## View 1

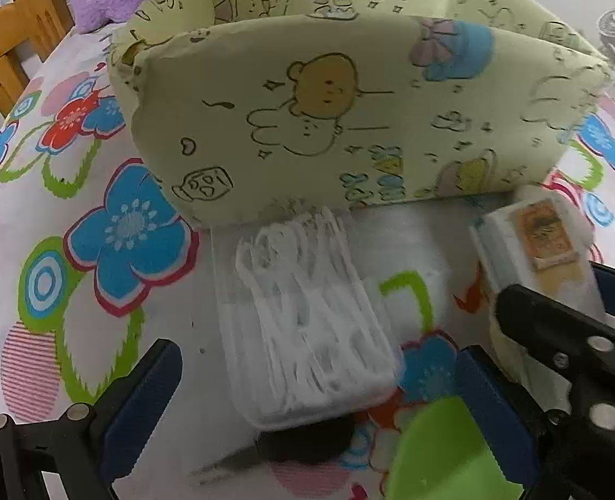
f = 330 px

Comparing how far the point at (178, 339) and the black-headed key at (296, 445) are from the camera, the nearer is the black-headed key at (296, 445).
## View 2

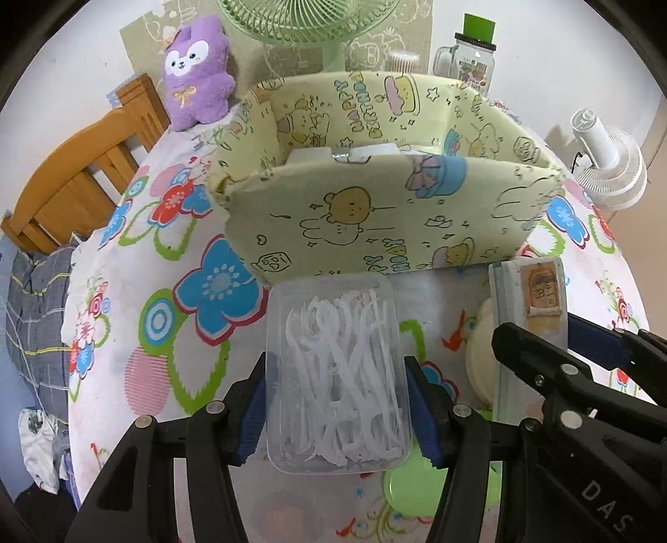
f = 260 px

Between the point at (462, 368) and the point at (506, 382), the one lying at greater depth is the point at (462, 368).
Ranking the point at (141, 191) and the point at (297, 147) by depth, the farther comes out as the point at (141, 191).
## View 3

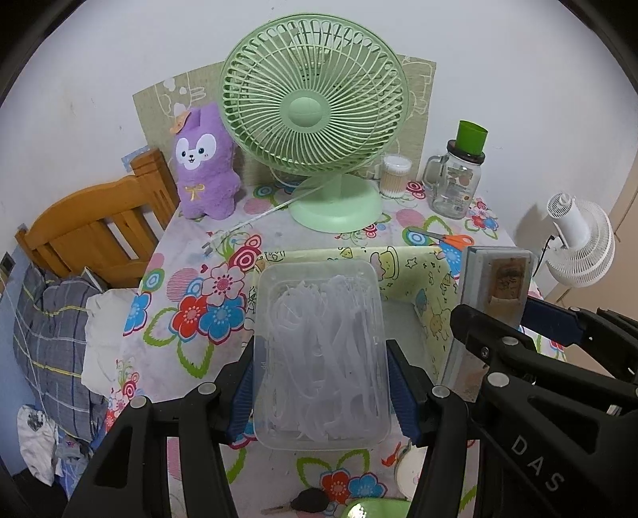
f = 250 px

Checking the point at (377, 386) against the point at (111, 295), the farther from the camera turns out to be the point at (111, 295).
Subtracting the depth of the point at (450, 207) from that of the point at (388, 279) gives -13.1 cm.
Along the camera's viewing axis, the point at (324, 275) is 11.9 cm out.
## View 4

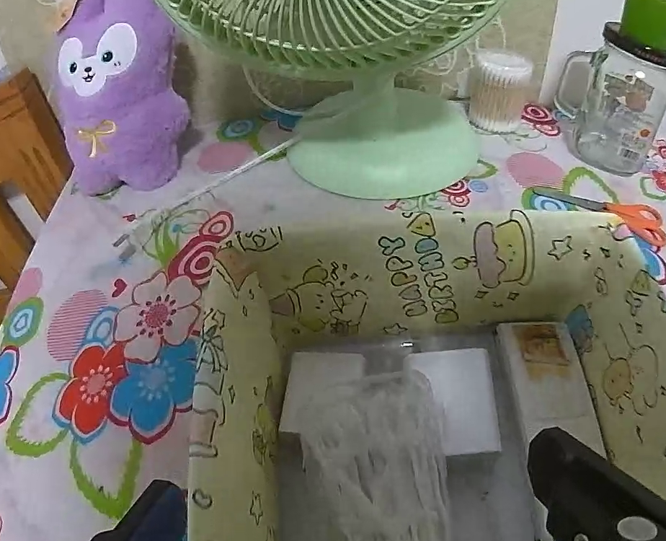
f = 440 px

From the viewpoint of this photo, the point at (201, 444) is 13.3 cm away.
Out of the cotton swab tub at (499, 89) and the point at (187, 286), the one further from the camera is the cotton swab tub at (499, 89).
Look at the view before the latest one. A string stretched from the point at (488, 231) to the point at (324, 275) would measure 44.1 cm.
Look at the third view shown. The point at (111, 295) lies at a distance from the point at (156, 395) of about 33.3 cm.
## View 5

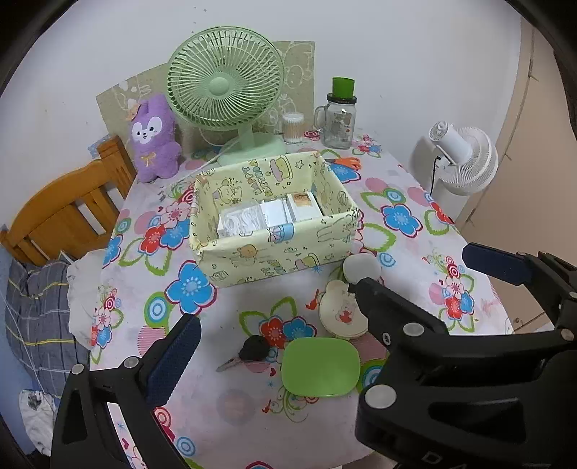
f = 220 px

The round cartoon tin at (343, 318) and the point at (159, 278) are 28.3 cm apart.
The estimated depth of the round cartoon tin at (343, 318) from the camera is 26.1 cm.
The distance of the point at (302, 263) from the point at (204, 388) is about 20.6 cm.
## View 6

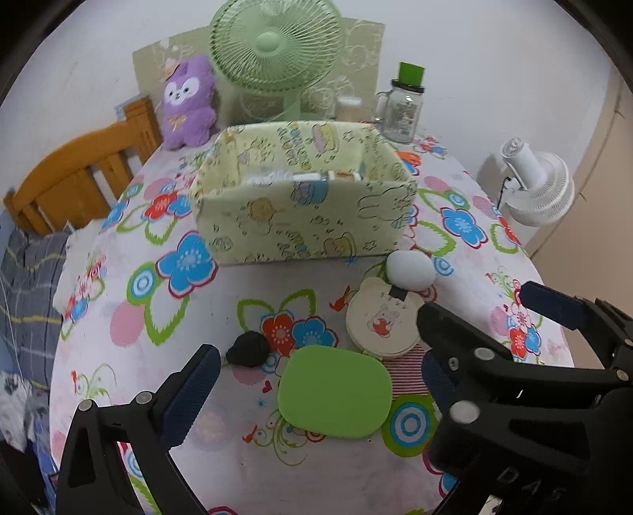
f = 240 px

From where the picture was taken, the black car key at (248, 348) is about 19.6 cm away.
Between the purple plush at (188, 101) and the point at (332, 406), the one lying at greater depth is the purple plush at (188, 101).
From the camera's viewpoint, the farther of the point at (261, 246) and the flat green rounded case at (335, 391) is the point at (261, 246).
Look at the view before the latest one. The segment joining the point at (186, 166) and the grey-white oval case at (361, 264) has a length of 48.9 cm.
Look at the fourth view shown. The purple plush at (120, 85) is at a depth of 33.5 cm.
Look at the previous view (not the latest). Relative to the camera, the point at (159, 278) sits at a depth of 31.1 cm.
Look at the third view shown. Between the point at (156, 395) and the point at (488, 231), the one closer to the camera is the point at (156, 395).
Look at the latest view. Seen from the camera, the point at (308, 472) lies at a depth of 14.5 cm.
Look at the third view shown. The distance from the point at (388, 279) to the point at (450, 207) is 24.9 cm.
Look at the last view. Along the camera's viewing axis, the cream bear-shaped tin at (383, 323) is 21.1 cm out.
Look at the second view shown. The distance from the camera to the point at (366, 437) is 8.5 cm.
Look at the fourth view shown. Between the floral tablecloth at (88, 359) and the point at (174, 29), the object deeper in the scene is the point at (174, 29).
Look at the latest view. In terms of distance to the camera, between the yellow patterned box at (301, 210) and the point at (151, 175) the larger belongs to the point at (151, 175).
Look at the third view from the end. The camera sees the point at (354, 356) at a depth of 22.4 cm.
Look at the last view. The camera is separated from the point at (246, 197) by 17.2 cm.
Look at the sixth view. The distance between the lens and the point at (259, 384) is 18.5 cm.
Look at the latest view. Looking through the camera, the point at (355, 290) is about 24.1 cm away.
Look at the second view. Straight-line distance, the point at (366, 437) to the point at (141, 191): 39.1 cm.
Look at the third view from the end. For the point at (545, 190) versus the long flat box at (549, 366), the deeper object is the point at (545, 190).
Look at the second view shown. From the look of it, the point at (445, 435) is 6.2 cm from the camera.
